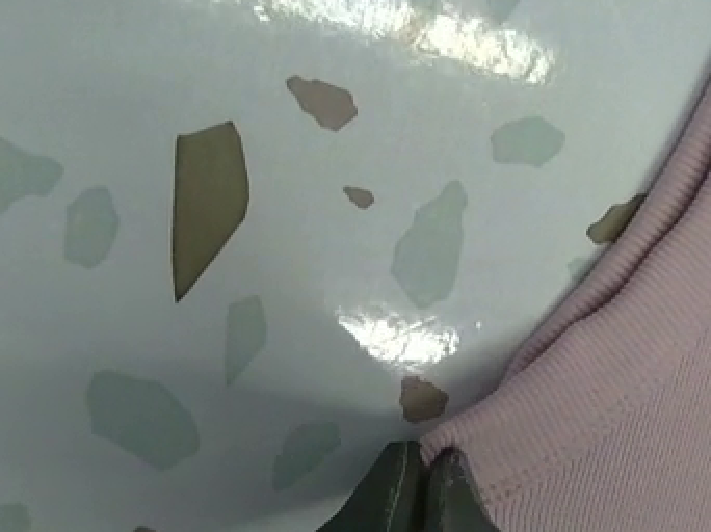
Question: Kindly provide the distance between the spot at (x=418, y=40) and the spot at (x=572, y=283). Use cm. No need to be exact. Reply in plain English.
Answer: Close to 5 centimeters.

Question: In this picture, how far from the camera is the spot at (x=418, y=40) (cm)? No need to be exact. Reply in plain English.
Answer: Estimated at 13 centimeters.

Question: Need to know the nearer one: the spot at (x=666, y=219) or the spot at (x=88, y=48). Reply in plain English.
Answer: That would be the spot at (x=88, y=48).

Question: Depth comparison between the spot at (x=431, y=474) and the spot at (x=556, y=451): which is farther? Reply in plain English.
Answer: It's the spot at (x=556, y=451).

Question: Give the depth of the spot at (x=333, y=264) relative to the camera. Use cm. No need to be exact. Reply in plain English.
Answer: It's roughly 13 centimeters from the lens.

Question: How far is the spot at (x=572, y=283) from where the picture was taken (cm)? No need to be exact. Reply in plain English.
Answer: About 15 centimeters from the camera.

